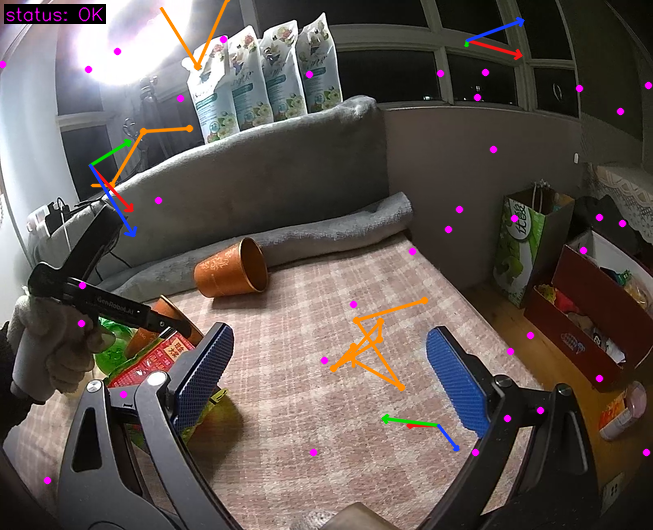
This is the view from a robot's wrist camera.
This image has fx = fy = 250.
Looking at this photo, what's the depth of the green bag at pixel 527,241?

The depth is 39.6 cm.

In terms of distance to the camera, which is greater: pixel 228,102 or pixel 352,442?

I think pixel 228,102.

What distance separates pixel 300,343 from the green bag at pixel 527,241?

About 47.9 cm.

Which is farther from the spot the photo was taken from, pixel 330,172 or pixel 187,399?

Pixel 330,172 is further away.

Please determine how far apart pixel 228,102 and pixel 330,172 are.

It comes to 23.8 cm.

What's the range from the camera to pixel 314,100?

Close to 40.5 cm.

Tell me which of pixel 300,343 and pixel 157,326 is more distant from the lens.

Pixel 300,343 is more distant.

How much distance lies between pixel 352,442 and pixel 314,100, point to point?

50.3 cm

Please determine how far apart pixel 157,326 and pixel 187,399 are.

Just about 15.7 cm.

